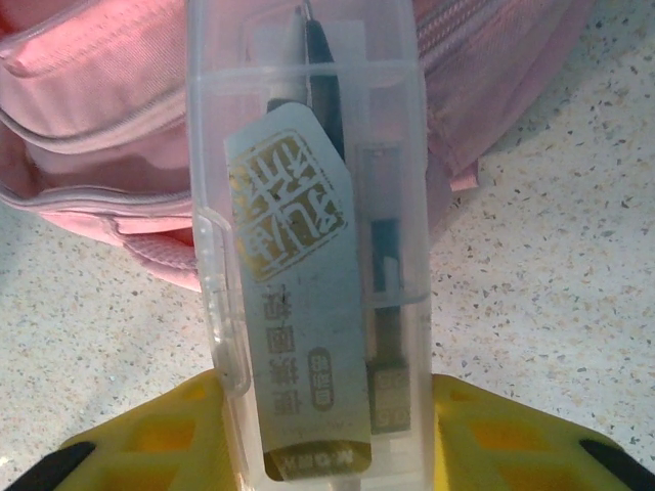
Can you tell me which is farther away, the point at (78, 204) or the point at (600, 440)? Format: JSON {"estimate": "point at (78, 204)"}
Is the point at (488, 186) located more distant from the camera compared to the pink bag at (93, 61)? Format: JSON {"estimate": true}
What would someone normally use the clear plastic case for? Holding pens and other stationery.
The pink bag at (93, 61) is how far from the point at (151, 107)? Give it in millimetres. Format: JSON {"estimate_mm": 28}
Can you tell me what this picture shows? A yellow gripper is at a translucent plastic pencil case with stationery inside, with a pink bag lying behind it on a speckled surface.
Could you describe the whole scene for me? A translucent plastic case sits between the yellow jaws of a gripper, and pointed pen-like items and a pale label with gold markings can be seen through it. Behind it, a pink fabric bag with zippers rests on a pale, speckled surface.
